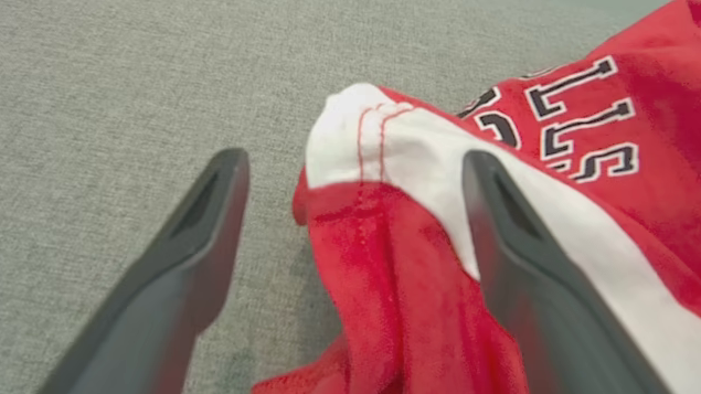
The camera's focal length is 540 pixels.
Camera-to-point at 520,63 range? Measure in centimetres. Leave out the unit. 27.1
Please give distance of the point at 241,125 from the point at 382,217. Measure in centimetres. Leave out the unit. 10.3
So how far away from us is the point at 526,16 in this picture? Measure in centimetres. Leave out the unit. 31.5
Taking the point at 382,217 as the closer one, how much farther is the point at 252,357? Measure in centimetres. Leave out the unit. 3.1
Depth reading at the point at 241,125? Measure in centimetres. Leave out the unit. 20.6
